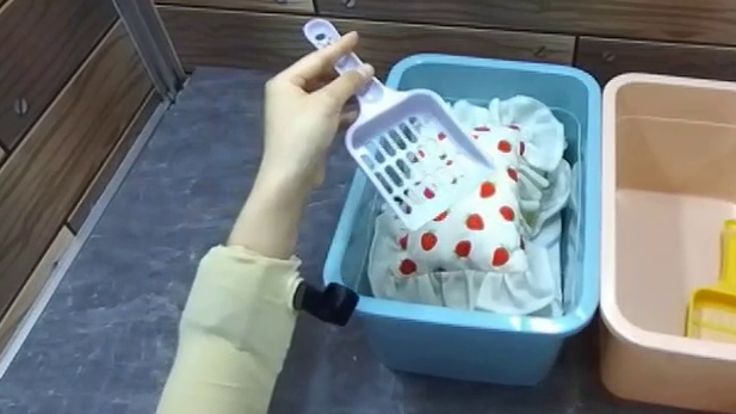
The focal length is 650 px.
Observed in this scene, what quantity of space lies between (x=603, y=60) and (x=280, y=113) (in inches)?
20.75

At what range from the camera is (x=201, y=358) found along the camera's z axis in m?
0.465

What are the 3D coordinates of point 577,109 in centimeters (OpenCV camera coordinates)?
(23.1, -10.7, 68.7)

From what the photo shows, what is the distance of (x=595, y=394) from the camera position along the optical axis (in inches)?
25.11

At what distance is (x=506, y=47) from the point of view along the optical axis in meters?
0.850

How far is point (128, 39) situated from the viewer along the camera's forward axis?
3.124ft

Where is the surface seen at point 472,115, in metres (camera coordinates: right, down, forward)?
(0.117, -0.103, 0.720)

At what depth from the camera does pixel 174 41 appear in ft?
3.261

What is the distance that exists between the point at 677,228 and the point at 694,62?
0.790 feet

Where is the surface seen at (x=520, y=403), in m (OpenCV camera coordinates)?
(0.151, 0.195, 0.643)

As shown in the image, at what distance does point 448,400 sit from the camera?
0.659m

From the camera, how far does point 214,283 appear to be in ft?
1.526

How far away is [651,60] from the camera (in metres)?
0.815

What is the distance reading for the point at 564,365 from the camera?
664 mm

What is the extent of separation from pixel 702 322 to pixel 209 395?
0.493 m

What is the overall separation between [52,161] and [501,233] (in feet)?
1.839
